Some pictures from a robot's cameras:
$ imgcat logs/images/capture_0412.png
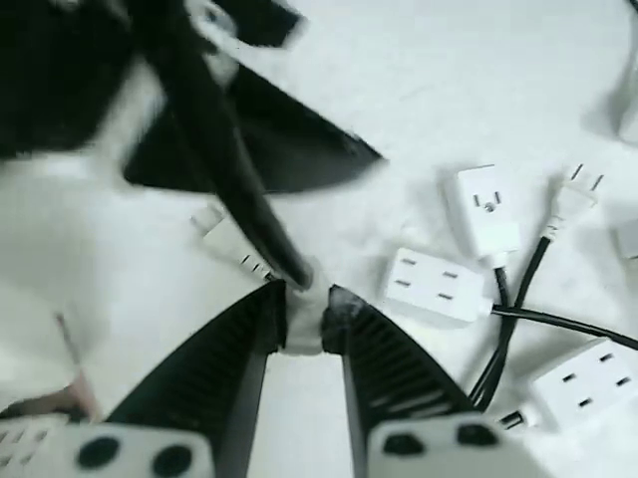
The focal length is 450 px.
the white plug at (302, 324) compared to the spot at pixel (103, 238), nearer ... The white plug at (302, 324)
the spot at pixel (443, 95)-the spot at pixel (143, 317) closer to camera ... The spot at pixel (143, 317)
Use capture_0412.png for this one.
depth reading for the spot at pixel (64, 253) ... 250 millimetres
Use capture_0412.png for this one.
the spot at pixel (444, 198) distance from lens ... 283 millimetres
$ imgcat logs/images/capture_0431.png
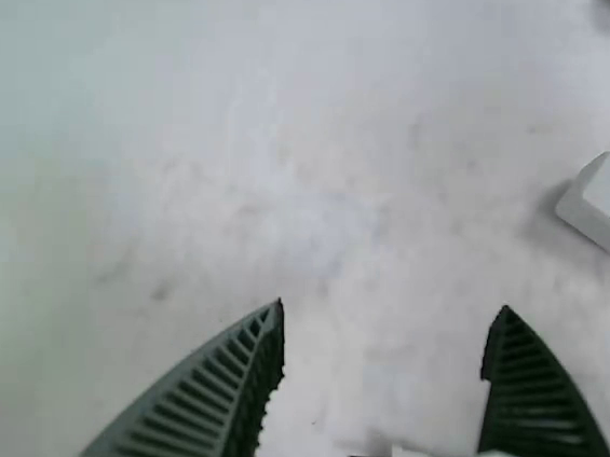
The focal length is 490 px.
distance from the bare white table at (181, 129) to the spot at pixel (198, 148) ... 12 millimetres
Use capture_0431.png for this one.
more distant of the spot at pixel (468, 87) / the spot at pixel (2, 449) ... The spot at pixel (468, 87)
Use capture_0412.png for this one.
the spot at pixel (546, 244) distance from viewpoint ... 258 millimetres
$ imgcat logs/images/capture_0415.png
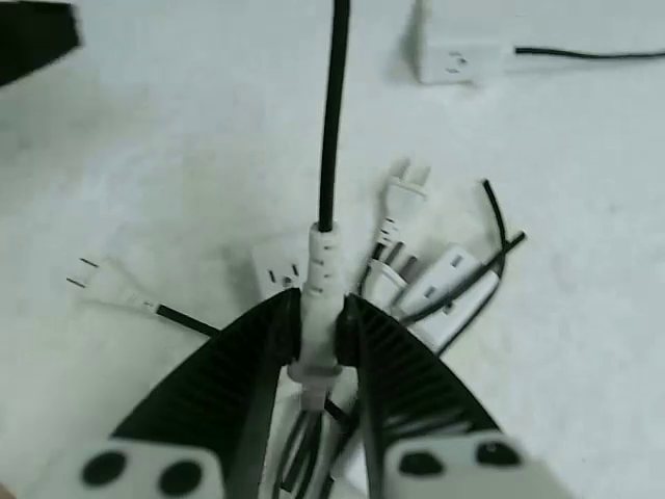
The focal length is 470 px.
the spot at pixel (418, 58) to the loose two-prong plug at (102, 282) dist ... 240 millimetres
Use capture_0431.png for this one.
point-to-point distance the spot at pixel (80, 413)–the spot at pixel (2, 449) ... 29 millimetres
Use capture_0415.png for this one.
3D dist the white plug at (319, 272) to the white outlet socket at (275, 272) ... 117 millimetres
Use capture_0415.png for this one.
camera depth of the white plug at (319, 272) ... 134 millimetres
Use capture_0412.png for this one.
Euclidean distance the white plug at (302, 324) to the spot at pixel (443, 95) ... 255 millimetres
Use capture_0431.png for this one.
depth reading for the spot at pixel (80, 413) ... 178 millimetres
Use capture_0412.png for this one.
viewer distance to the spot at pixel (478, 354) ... 233 millimetres
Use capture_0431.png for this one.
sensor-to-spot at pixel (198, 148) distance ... 212 millimetres
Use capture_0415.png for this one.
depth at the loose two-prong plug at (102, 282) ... 263 millimetres
